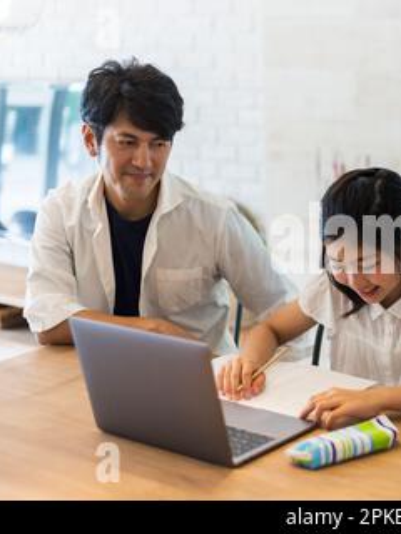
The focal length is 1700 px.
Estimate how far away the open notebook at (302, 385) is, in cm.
315.3
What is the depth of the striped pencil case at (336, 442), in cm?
281.1
